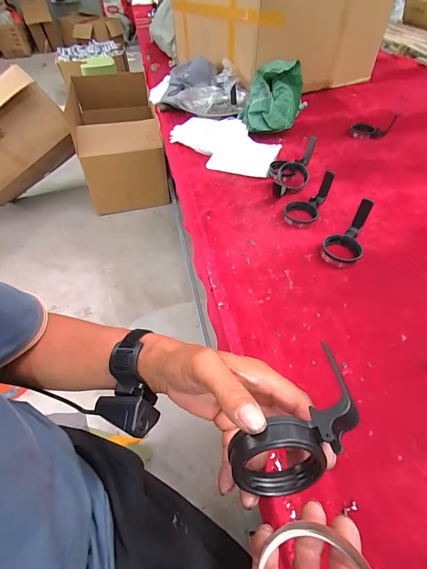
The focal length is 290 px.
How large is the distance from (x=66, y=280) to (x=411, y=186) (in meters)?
1.442

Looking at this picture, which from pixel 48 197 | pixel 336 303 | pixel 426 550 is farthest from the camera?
pixel 48 197

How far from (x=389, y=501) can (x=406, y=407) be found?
0.363ft

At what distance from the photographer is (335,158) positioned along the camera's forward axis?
2.652 feet

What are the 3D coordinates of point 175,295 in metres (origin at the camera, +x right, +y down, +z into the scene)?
(-0.188, 0.046, 1.423)

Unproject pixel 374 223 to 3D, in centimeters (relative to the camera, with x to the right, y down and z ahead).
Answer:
(34.7, -13.5, 62.8)

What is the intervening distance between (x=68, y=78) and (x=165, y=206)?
31.95 inches

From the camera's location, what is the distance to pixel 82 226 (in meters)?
1.628

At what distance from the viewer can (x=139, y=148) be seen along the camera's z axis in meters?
1.642

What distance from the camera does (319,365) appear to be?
0.421 meters

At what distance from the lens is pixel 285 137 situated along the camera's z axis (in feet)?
2.950

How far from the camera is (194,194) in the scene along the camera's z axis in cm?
67.9

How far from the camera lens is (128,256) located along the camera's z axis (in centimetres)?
150.9

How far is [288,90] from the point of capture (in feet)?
3.023

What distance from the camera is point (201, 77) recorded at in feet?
3.385

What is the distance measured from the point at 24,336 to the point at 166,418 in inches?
31.10

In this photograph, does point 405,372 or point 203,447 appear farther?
point 203,447

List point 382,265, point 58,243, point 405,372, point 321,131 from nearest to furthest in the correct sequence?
point 405,372 → point 382,265 → point 321,131 → point 58,243

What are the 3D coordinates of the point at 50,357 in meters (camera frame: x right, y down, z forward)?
(-0.184, 0.081, 0.334)

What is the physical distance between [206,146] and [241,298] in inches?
19.78

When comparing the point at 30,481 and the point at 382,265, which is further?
the point at 382,265

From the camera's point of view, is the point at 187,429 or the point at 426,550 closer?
the point at 426,550

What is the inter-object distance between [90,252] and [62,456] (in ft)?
4.285
